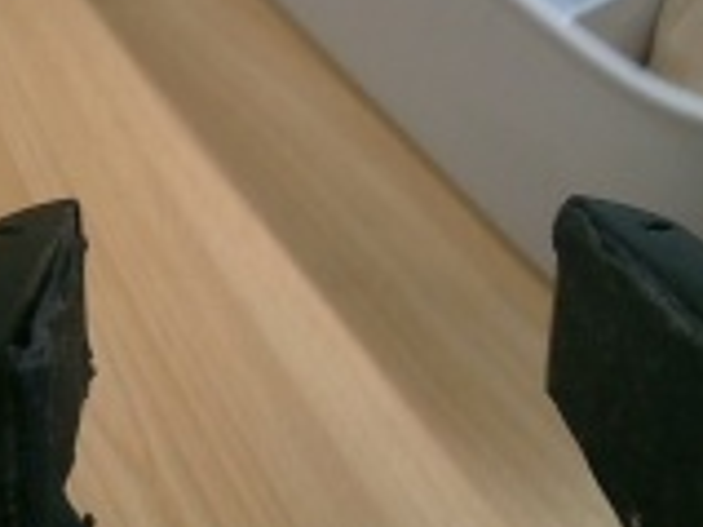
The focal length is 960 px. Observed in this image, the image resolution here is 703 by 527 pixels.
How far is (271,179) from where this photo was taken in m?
0.251

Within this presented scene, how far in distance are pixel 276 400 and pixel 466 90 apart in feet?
0.264

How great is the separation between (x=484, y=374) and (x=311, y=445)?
0.042 m

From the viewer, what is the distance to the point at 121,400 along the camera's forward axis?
21.8cm

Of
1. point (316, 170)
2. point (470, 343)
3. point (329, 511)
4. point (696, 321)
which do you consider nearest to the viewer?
point (696, 321)

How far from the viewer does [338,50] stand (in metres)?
0.258

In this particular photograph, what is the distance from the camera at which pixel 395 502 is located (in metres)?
0.208

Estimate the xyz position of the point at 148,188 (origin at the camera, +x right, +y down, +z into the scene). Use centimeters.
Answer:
(-5.4, -2.0, 24.9)

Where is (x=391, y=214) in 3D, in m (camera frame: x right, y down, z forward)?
(0.009, -0.013, 0.246)

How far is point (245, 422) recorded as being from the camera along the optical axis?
0.216 metres

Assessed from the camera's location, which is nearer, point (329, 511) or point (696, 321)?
point (696, 321)

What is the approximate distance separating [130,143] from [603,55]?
13.7 centimetres

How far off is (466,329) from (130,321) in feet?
0.261

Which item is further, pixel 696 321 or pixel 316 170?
pixel 316 170

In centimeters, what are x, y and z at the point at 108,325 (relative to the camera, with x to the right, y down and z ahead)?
(-5.9, 1.5, 22.7)

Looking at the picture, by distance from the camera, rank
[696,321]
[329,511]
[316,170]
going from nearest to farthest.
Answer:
1. [696,321]
2. [329,511]
3. [316,170]

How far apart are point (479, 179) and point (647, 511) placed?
0.489 feet

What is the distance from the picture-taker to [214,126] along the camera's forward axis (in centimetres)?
26.0

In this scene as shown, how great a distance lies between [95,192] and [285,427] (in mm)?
83

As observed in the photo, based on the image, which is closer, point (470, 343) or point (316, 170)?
point (470, 343)

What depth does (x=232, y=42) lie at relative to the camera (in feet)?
0.909

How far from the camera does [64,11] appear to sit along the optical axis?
0.283 m

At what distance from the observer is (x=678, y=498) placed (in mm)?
81
